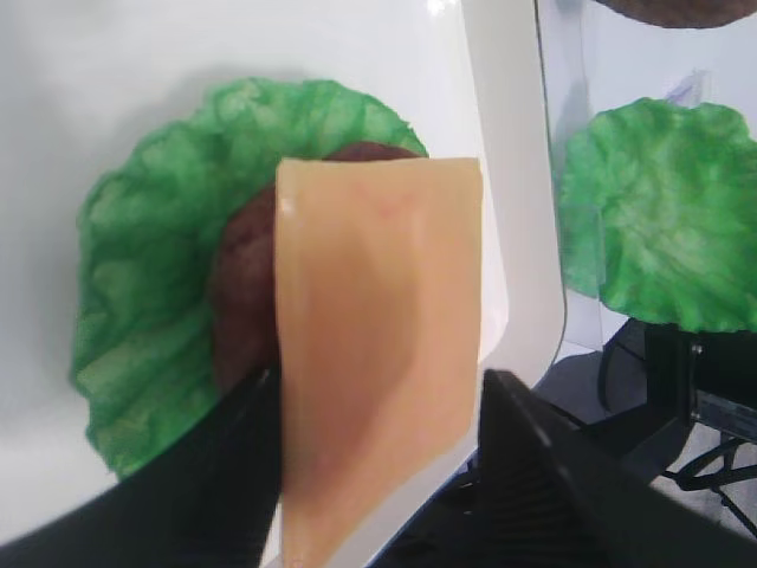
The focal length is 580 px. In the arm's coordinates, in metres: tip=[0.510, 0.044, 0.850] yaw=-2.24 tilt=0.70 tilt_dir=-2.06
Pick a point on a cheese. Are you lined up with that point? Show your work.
Cheese: pixel (379, 296)
Spot straight below the gripper: (356, 375)
Offset right in the image ≈ 0.009 m
Offset up in the image ≈ 0.016 m
Image right, in the arm's axes = (cos(yaw), sin(yaw)) = (cos(-2.24), sin(-2.24)) = (-0.620, -0.784)
Image up, in the arm's axes = (-sin(yaw), cos(yaw)) = (0.784, -0.620)
Move = offset right * image right + offset up * image up = 0.009 * (-0.620, -0.784) + 0.016 * (0.784, -0.620) = (0.007, -0.017) m
New position = tip + move = (0.510, 0.044) + (0.007, -0.017) = (0.517, 0.027) m
Length of the move = sqrt(0.007^2 + (-0.017)^2) = 0.018 m
Lined up (within 0.02 m)? 0.018 < 0.02, so yes
